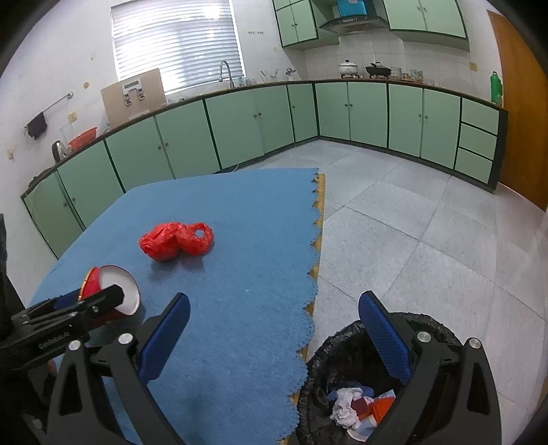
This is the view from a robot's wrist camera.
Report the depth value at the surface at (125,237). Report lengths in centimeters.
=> 31
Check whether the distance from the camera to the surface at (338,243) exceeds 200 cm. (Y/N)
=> N
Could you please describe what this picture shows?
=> A kitchen with green cabinets along the walls is seen from behind a black gripper, with a blue surface holding a crumpled red item and a round black container with some crumpled things inside.
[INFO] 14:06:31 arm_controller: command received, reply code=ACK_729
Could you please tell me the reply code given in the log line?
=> The reply code is ACK_729.
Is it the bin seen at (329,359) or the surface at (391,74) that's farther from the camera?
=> surface at (391,74)
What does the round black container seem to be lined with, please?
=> Black plastic, like a bag
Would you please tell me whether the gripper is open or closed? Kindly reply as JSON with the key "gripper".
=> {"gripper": "open"}
